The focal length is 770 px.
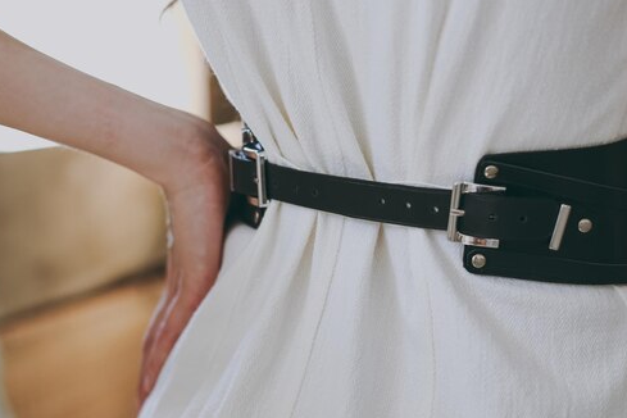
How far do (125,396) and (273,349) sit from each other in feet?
6.49

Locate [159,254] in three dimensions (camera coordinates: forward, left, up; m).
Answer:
(2.72, 0.54, -0.16)

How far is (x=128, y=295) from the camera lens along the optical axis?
2.60 meters

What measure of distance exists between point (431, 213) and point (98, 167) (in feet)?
6.78

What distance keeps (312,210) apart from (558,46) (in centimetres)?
21

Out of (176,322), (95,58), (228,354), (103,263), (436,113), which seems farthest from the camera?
(103,263)

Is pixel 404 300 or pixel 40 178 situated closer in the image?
pixel 404 300

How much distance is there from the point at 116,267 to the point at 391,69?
222cm

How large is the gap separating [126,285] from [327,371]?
2187 millimetres

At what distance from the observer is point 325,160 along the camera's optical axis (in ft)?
1.85

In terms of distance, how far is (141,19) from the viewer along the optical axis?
2147mm

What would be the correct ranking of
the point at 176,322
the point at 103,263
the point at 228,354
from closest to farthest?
the point at 228,354, the point at 176,322, the point at 103,263

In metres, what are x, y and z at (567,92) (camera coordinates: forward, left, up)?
(0.49, -0.16, 0.07)

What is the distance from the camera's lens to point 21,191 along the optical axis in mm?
2245

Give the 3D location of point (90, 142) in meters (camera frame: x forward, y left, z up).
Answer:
(0.67, 0.19, 0.06)

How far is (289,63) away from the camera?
0.54 meters

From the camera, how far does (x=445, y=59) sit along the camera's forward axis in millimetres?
487

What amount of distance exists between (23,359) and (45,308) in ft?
0.66

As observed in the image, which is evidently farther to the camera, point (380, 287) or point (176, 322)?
point (176, 322)

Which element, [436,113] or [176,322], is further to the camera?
[176,322]

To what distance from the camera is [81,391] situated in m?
2.33

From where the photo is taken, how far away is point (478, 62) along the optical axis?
0.49m

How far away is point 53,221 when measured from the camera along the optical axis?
2358 mm
